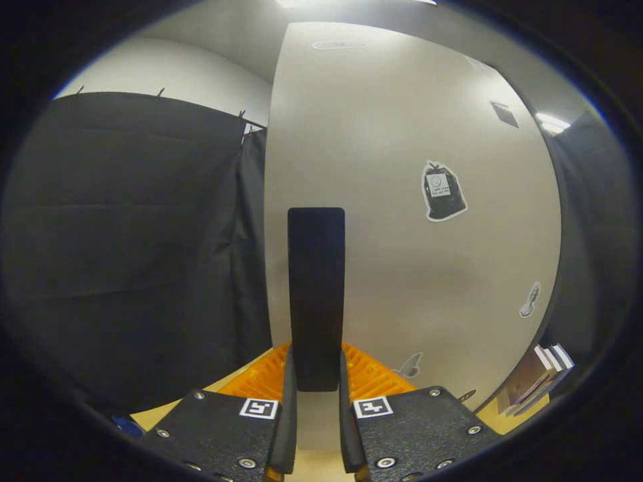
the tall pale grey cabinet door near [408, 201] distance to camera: 16.2 centimeters
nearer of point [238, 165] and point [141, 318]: Point [141, 318]
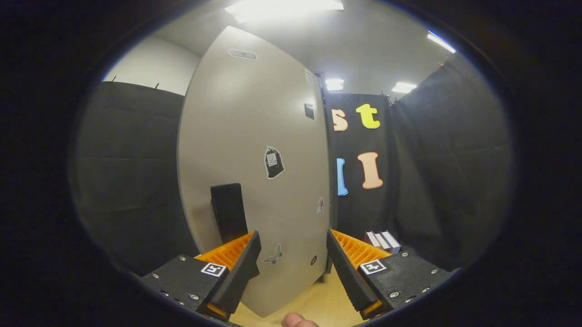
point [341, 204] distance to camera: 99.3 centimeters
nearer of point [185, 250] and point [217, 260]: Point [217, 260]
